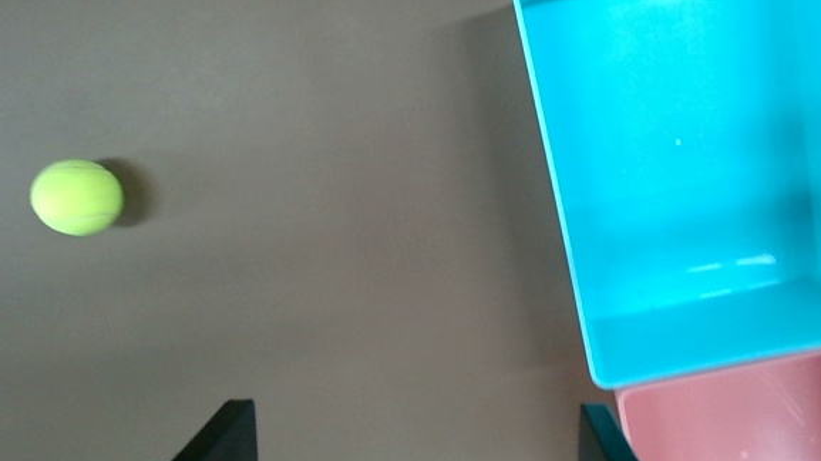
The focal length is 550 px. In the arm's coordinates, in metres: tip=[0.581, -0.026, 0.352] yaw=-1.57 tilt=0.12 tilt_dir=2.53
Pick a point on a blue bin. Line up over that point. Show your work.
Blue bin: at (713, 67)
Spot straight below the gripper: (468, 201)
Gap right in the image ~ 0.211 m
Gap up in the image ~ 0.115 m
Image right, in the arm's axes = (cos(yaw), sin(yaw)) = (cos(-1.57), sin(-1.57)) = (0.001, -1.000)
Image up, in the arm's axes = (-sin(yaw), cos(yaw)) = (1.000, 0.001)
Move = gap right * image right + gap up * image up = 0.211 * (0.001, -1.000) + 0.115 * (1.000, 0.001) = (0.115, -0.211) m
Target = tip + move = (0.581, -0.026) + (0.115, -0.211) = (0.696, -0.237) m
Length of the move = sqrt(0.115**2 + (-0.211)**2) = 0.240 m
Lined up to begin with (within 0.02 m)? 0.240 >= 0.02, so no
